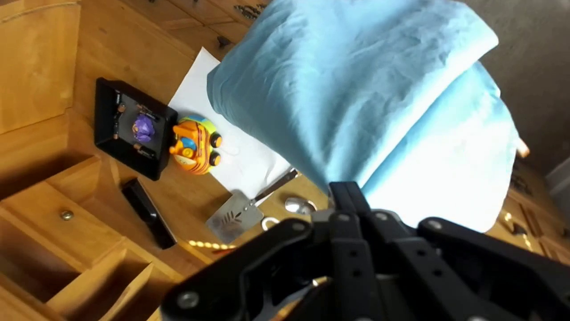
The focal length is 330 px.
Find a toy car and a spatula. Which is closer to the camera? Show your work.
Toy car: at (193, 146), depth ~ 62.4 cm
Spatula: at (235, 217), depth ~ 71.0 cm
Comparison: 62.4 < 71.0
Closer: toy car
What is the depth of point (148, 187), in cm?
80.6
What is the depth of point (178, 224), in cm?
82.8
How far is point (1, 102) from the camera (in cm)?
60.9
